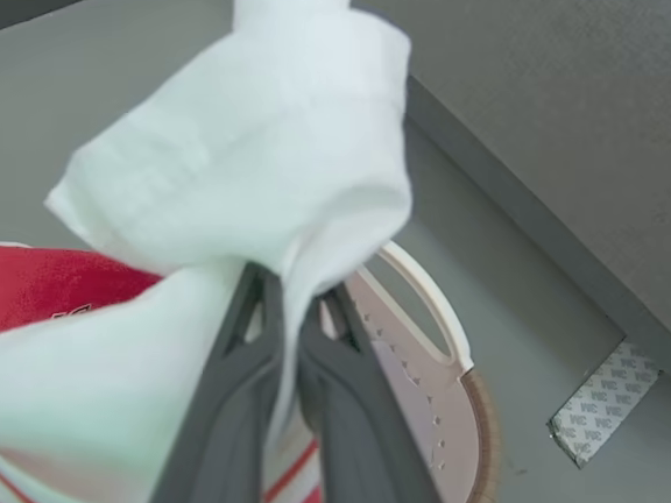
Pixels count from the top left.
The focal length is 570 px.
Query: The surface at (620, 250) and the surface at (70, 4): how much farther off is the second one? Reply in plain English.
Result: With the surface at (620, 250) set to zero depth, the surface at (70, 4) sits at 161 millimeters.
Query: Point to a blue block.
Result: I don't see a blue block.
Query: Along the viewing direction, how far away is the surface at (486, 289)? Reply in plain English.
Result: Relative to the camera, the surface at (486, 289) sits at a depth of 539 millimeters.
Query: At which pixel can you see any clothing, and how far away, in millimetres?
Result: (277, 126), 102 millimeters
